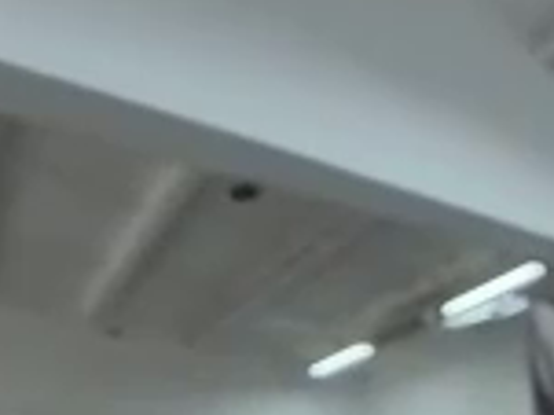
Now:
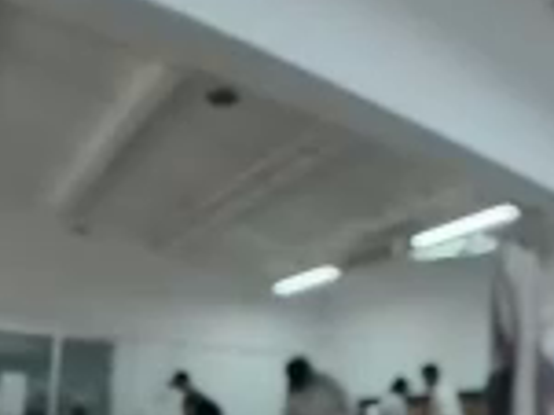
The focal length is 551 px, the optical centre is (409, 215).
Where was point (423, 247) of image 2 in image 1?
[454, 315]
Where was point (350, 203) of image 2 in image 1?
[377, 280]
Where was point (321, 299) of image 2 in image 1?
[358, 377]
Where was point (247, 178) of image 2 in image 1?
[273, 266]
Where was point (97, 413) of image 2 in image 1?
out of view
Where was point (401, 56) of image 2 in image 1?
[412, 138]
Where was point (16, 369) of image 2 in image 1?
out of view
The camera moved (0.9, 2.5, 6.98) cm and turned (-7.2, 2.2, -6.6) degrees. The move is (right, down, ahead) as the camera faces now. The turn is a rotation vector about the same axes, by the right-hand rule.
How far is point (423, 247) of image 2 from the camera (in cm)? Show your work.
Match in image 1: (454, 315)
Lens distortion: small
With the camera's turn undone = (454, 315) rotated by (7.2, -2.2, 6.6) degrees = (425, 248)
Shift in x = 425 - 423 = 2 px, too small to triangulate
Estimated depth ≈ 563.4 cm
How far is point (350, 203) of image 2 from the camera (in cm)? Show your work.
Match in image 1: (377, 280)
Lens distortion: small
With the camera's turn undone = (377, 280) rotated by (7.2, -2.2, 6.6) degrees = (353, 205)
Shift in x = 353 - 350 = 3 px, too small to triangulate
Estimated depth ≈ 567.9 cm
